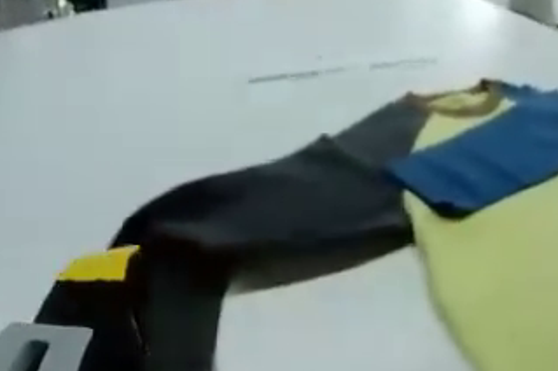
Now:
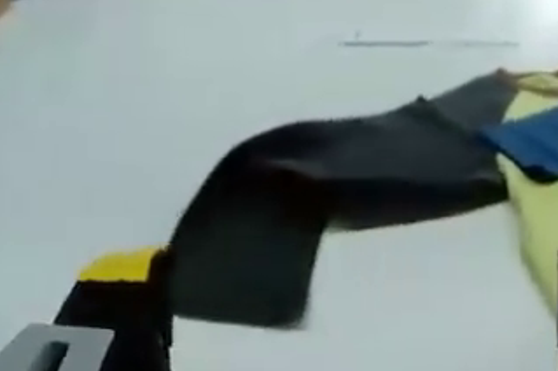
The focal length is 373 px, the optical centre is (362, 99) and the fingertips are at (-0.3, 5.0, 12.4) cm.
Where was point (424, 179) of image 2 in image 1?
[323, 231]
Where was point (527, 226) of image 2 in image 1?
[436, 269]
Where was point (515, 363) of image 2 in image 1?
out of view
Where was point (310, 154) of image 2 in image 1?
[207, 216]
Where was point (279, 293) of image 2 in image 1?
[185, 361]
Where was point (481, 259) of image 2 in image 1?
[391, 308]
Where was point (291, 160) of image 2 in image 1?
[189, 223]
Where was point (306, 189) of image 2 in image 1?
[202, 258]
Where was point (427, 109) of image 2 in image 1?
[328, 148]
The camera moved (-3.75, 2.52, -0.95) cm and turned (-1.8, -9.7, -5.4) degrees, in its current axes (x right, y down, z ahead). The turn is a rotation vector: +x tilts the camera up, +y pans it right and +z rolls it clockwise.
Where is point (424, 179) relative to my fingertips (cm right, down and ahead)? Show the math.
Same point in image 1: (323, 231)
Lens distortion: too large to triangulate
Depth ≈ 26.1 cm
Right of the camera ≈ 4.5 cm
Down from the camera ≈ 5.7 cm
Offset = (right, down, depth) - fingertips = (4.5, 5.7, 26.1) - (-0.3, 5.0, 12.4) = (4.8, 0.7, 13.7) cm
Between the fingers? no
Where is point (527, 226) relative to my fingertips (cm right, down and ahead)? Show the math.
Same point in image 1: (436, 269)
Lens distortion: large, but it mostly cancels out here
Corrected for the turn = (436, 269) rotated by (1.8, 9.7, 5.4) degrees = (486, 272)
Parallax in y = 272 - 226 = 46 px
Pixels from centre = 272 - 99 = 173 px
Depth = (focal length * move down - pixels from centre * move ahead) / parallax = (373 * 2.52 - 173 * (-0.95)) / 46 = (939.96 - (-164.35)) / 46 = 1104.31 / 46 = 24.0 cm
Right of the camera ≈ 11.9 cm
Down from the camera ≈ 9.2 cm
Offset = (right, down, depth) - fingertips = (11.9, 9.2, 24.0) - (-0.3, 5.0, 12.4) = (12.2, 4.2, 11.6) cm
Between the fingers? no
